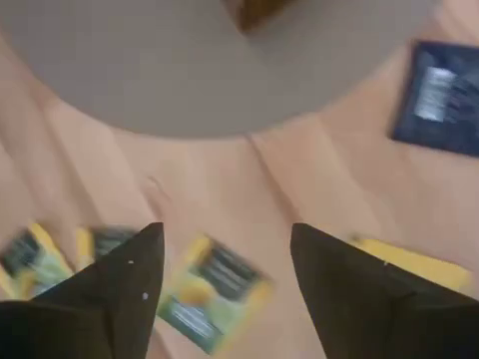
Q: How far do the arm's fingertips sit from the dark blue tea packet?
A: About 192 millimetres
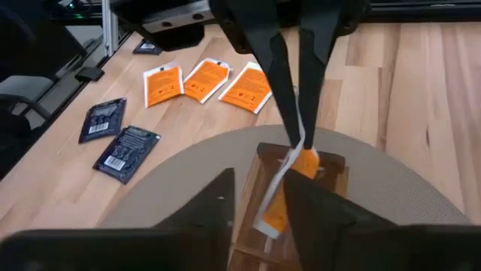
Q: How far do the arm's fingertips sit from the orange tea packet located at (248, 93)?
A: About 242 millimetres
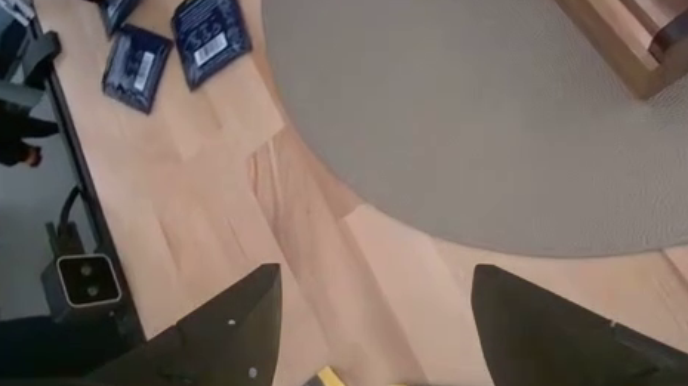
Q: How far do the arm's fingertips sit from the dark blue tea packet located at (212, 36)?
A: About 312 millimetres
